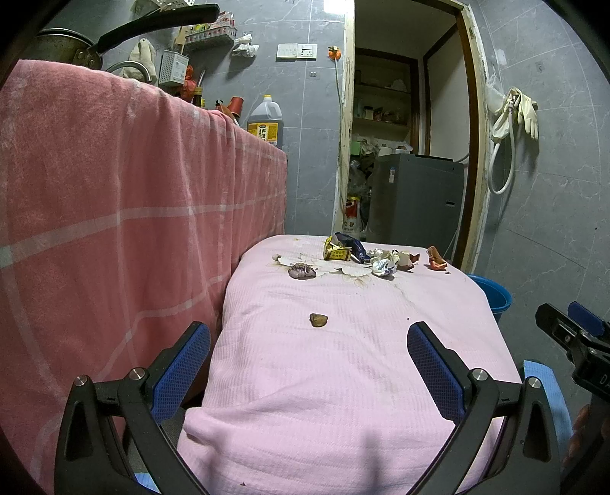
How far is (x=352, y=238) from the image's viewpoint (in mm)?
476

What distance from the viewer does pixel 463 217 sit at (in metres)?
1.036

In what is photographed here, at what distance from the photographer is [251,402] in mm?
161

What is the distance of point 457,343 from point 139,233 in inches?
13.96

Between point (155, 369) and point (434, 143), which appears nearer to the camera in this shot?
point (155, 369)

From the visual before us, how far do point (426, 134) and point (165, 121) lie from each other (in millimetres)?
2257

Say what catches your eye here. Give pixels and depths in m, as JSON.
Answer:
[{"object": "pink-covered table", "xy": [343, 373], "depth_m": 0.196}, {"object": "pink checked cloth", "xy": [134, 213], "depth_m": 0.154}, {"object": "purple scrap", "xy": [302, 270], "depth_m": 0.356}, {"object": "white ball", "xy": [383, 267], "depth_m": 0.383}]

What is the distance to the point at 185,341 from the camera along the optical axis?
87 mm

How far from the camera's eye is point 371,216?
1.728m

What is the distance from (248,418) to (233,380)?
0.049 meters

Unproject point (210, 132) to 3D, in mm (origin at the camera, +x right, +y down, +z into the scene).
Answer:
(-117, -152, 240)

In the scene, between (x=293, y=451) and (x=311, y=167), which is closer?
(x=293, y=451)

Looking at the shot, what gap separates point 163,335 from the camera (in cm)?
21.7

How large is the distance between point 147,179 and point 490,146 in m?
1.281

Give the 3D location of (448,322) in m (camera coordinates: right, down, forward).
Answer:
(0.192, 0.089, 0.265)

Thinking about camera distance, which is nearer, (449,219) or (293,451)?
(293,451)

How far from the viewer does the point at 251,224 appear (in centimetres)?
51.3

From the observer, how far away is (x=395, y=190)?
1.262 metres
